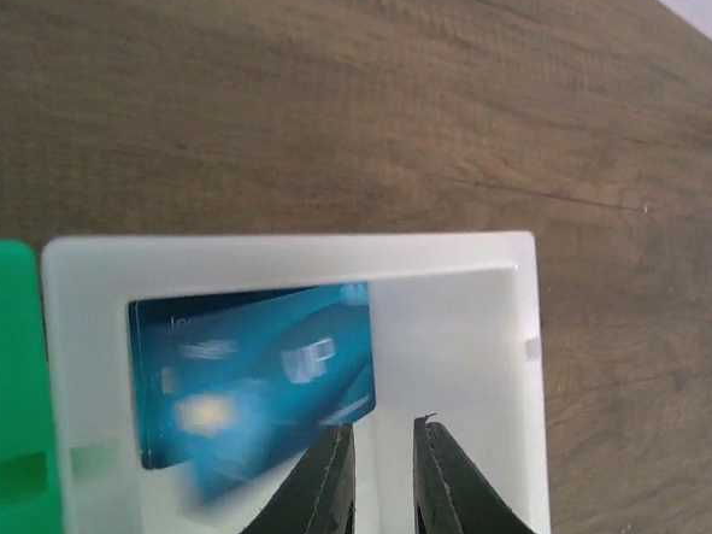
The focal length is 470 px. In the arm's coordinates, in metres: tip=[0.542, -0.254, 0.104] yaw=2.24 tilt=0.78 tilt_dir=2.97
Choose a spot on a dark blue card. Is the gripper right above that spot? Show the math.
Dark blue card: at (251, 389)
Going straight down, the gripper lands at: (246, 394)
Gap right in the picture ≈ 0.001 m
Gap up in the picture ≈ 0.002 m
Picture right, in the arm's axes = (cos(yaw), sin(yaw)) = (cos(2.24), sin(2.24)) = (-0.620, 0.784)
Picture up, in the arm's axes = (-sin(yaw), cos(yaw)) = (-0.784, -0.620)
Move = gap right × picture right + gap up × picture up = 0.001 × (-0.620, 0.784) + 0.002 × (-0.784, -0.620) = (-0.002, 0.000) m
New position = tip + move = (0.542, -0.254) + (-0.002, 0.000) = (0.540, -0.254) m
Distance to move = √((-0.002)² + 0.000²) = 0.002 m
Lined up (within 0.02 m)? 0.002 < 0.02, so yes
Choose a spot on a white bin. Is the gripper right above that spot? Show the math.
White bin: at (293, 258)
Going straight down, the gripper lands at: (246, 394)
Gap right in the picture ≈ -0.015 m (measured parallel to the ground, though from here the point appears right of the landing spot)
Gap up in the picture ≈ 0.039 m
Picture right, in the arm's axes = (cos(yaw), sin(yaw)) = (cos(2.24), sin(2.24)) = (-0.620, 0.784)
Picture up, in the arm's axes = (-sin(yaw), cos(yaw)) = (-0.784, -0.620)
Move = gap right × picture right + gap up × picture up = -0.015 × (-0.620, 0.784) + 0.039 × (-0.784, -0.620) = (-0.021, -0.036) m
New position = tip + move = (0.542, -0.254) + (-0.021, -0.036) = (0.521, -0.290) m
Distance to move = √((-0.021)² + (-0.036)²) = 0.042 m
Lined up (within 0.02 m)? 0.042 ≥ 0.02, so no
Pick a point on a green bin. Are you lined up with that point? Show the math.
Green bin: at (15, 408)
Going straight down, the gripper lands at: (246, 394)
Gap right in the picture ≈ -0.061 m
Gap up in the picture ≈ 0.015 m (measured parallel to the ground, though from here the point appears below the landing spot)
Picture right, in the arm's axes = (cos(yaw), sin(yaw)) = (cos(2.24), sin(2.24)) = (-0.620, 0.784)
Picture up, in the arm's axes = (-sin(yaw), cos(yaw)) = (-0.784, -0.620)
Move = gap right × picture right + gap up × picture up = -0.061 × (-0.620, 0.784) + 0.015 × (-0.784, -0.620) = (0.026, -0.057) m
New position = tip + move = (0.542, -0.254) + (0.026, -0.057) = (0.568, -0.311) m
Distance to move = √(0.026² + (-0.057)²) = 0.063 m
Lined up (within 0.02 m)? 0.063 ≥ 0.02, so no
